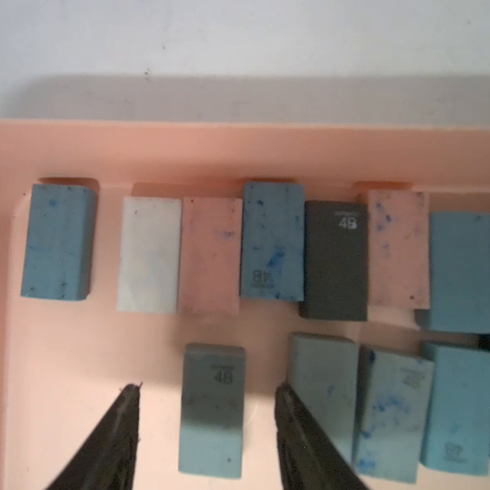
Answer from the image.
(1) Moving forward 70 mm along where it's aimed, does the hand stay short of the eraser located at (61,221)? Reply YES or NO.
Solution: NO
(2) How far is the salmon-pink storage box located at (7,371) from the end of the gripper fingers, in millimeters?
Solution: around 93 mm
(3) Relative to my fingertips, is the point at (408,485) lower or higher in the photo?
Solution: lower
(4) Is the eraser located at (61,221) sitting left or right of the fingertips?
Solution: left
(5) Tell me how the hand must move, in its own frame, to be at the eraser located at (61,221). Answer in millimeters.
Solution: left 61 mm / up 45 mm / forward 42 mm
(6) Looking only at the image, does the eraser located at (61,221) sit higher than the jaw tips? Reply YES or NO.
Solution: YES
